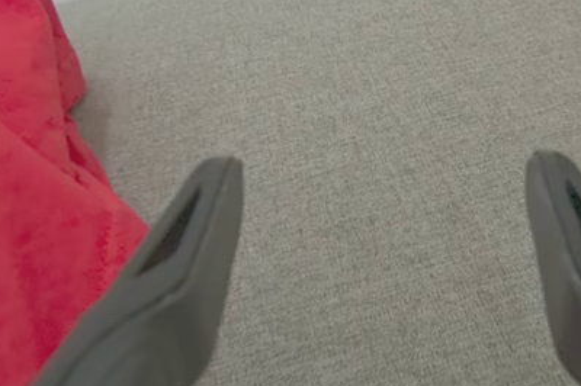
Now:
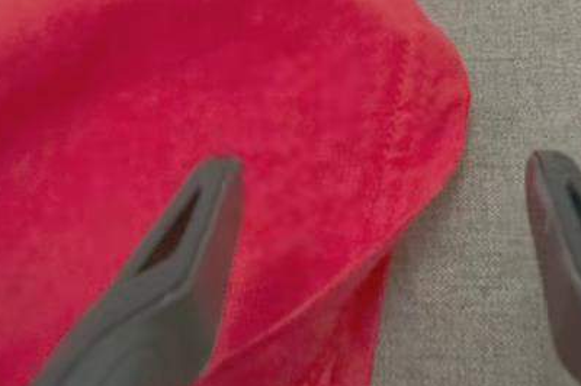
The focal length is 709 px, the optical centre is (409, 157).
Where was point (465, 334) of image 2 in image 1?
out of view
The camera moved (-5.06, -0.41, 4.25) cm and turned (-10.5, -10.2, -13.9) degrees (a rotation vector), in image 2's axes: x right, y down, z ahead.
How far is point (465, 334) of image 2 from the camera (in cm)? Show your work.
Match in image 1: out of view, so can't triangulate
Depth: about 13.7 cm
